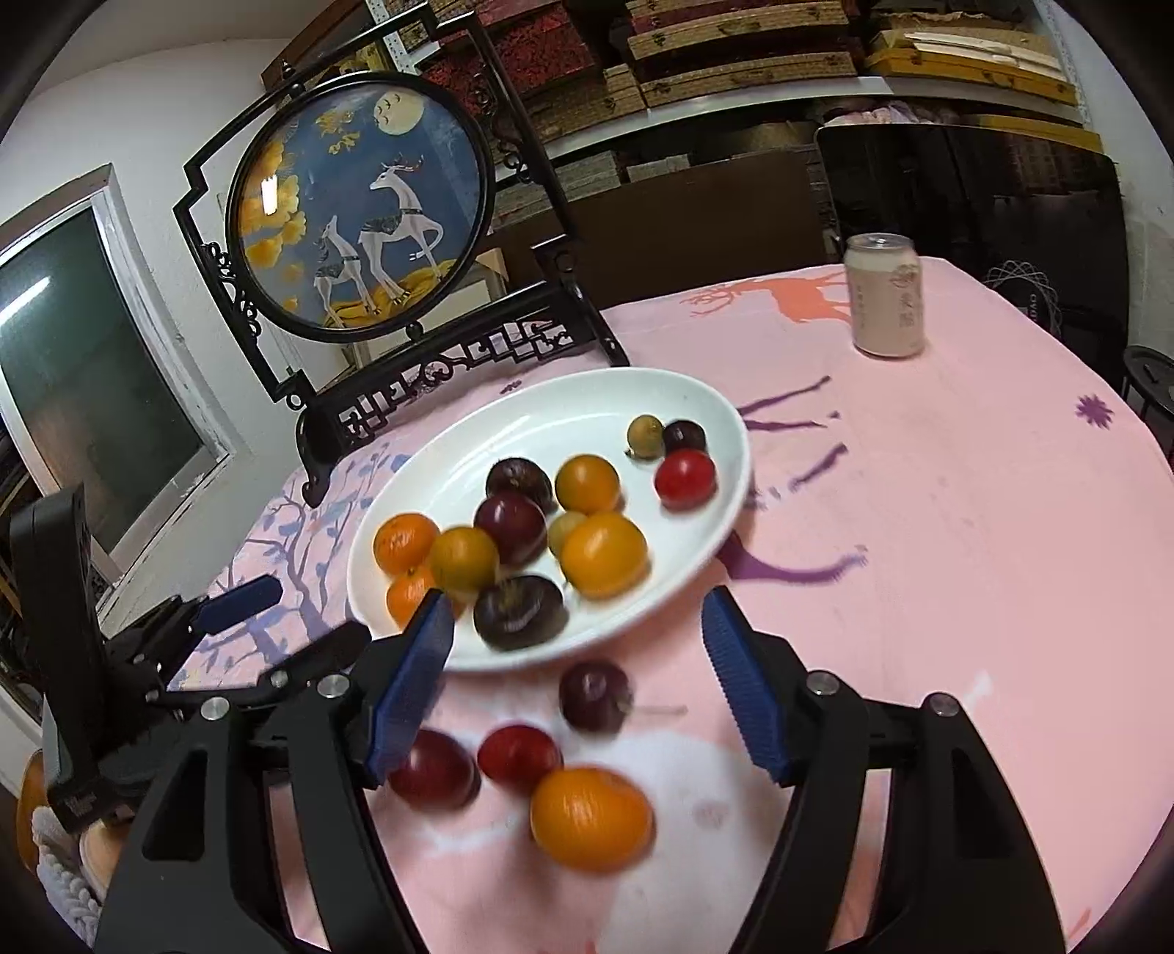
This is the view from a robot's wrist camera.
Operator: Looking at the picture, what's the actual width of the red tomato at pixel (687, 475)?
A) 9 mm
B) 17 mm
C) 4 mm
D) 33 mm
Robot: D
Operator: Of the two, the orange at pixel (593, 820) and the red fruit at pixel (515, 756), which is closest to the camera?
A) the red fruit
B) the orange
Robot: B
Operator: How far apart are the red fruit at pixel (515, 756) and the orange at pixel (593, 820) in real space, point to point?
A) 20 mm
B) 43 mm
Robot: B
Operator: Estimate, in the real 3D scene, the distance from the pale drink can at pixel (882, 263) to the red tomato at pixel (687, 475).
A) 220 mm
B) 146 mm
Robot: A
